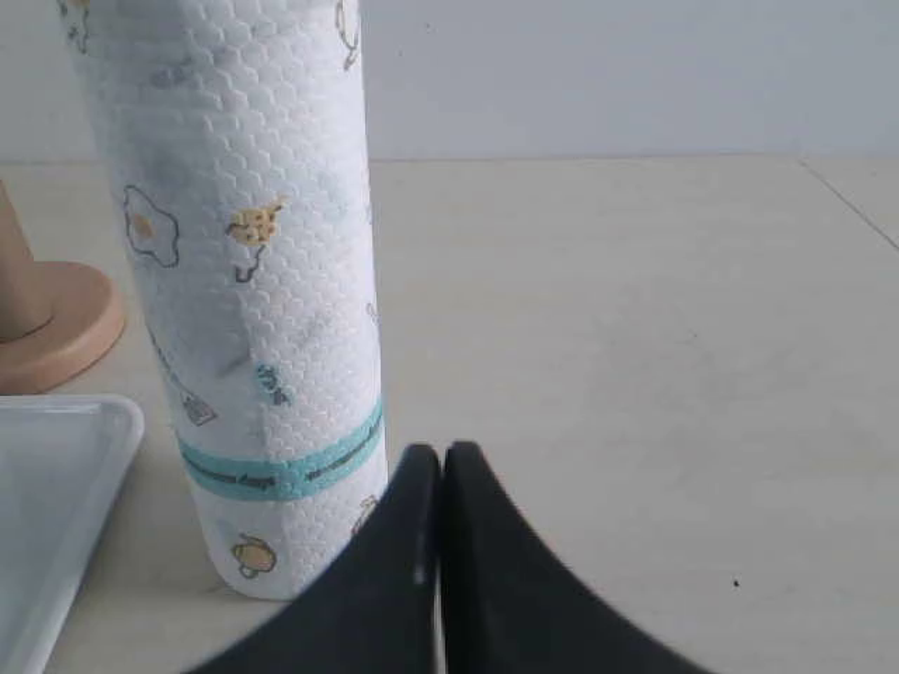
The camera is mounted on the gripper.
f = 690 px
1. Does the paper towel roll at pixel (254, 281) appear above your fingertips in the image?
yes
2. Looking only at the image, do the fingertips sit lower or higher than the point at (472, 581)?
higher
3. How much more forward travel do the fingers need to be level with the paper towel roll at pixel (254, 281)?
9.7 cm
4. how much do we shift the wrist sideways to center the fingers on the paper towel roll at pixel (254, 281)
5.6 cm left
